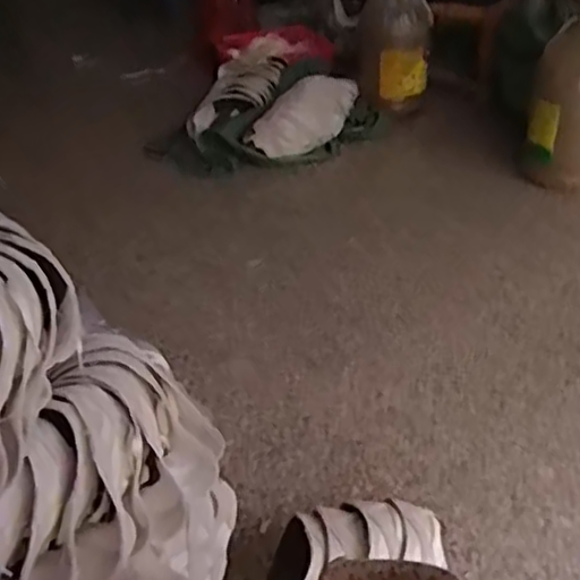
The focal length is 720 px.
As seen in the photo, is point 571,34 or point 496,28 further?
point 496,28

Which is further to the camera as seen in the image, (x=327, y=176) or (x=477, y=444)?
(x=327, y=176)

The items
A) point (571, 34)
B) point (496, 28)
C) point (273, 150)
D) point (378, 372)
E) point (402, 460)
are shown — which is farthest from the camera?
point (496, 28)

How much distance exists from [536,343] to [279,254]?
22.24 inches

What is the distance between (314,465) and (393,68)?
1207 millimetres

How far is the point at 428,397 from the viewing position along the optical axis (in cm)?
113.9

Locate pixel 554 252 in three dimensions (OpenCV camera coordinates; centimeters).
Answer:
(54.1, -7.8, 146.4)

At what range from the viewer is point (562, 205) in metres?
1.593

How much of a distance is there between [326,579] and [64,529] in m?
0.245

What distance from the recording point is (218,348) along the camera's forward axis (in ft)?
4.180

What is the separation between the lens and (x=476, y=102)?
1.951 m

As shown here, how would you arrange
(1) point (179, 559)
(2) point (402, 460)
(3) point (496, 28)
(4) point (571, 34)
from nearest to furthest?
(1) point (179, 559), (2) point (402, 460), (4) point (571, 34), (3) point (496, 28)

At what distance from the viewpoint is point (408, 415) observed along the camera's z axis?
3.649 feet

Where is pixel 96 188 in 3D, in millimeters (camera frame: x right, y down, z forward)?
(-429, -225, 1636)

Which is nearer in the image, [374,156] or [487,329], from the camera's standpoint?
[487,329]

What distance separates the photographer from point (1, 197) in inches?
54.95

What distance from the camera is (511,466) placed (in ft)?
3.371

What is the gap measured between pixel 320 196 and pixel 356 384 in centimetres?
62.8

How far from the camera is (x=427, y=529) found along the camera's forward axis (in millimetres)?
835

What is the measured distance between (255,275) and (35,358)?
88.9 centimetres

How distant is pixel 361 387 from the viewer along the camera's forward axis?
1154mm

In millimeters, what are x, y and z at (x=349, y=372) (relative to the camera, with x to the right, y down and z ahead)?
(99, 136, 1194)

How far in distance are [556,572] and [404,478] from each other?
0.780 ft
